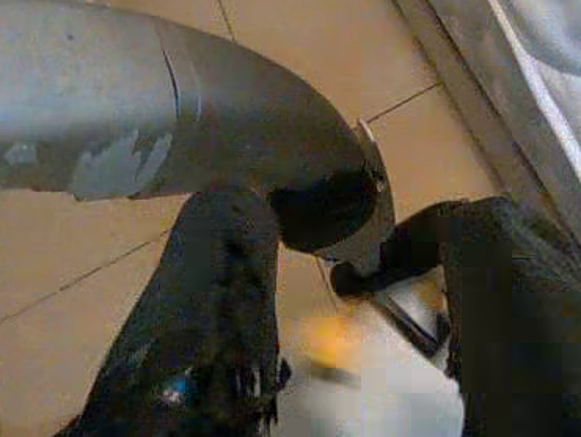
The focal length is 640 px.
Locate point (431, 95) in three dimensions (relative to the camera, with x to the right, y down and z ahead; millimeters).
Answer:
(181, -158, 801)

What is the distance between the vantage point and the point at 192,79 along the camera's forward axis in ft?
0.992

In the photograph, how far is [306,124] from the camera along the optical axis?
375mm

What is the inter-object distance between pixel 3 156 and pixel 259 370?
0.703ft

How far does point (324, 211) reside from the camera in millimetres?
435

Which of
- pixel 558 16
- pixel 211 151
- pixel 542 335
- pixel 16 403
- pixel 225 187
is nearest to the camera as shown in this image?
pixel 542 335

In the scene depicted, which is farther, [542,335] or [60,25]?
[60,25]

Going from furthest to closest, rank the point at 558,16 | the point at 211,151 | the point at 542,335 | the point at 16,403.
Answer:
the point at 16,403, the point at 211,151, the point at 558,16, the point at 542,335

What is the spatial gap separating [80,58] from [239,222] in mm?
207

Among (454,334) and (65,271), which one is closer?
(454,334)

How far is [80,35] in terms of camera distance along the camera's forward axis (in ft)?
0.872

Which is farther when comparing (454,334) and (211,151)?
(211,151)

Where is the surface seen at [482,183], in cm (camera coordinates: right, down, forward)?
(23.0, -4.2, 75.1)

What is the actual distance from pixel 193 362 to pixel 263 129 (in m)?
0.288

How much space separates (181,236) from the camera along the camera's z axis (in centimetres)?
8.4

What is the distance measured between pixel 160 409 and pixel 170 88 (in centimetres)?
24.7

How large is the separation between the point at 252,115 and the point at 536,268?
0.269 meters

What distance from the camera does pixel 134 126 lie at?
279mm

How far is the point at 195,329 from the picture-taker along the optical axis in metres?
0.065

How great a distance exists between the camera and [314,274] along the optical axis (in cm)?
80.1

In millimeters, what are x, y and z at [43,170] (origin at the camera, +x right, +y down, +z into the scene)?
(-103, -20, 267)

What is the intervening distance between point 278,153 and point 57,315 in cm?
71.7

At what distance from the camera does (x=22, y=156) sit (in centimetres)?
25.5
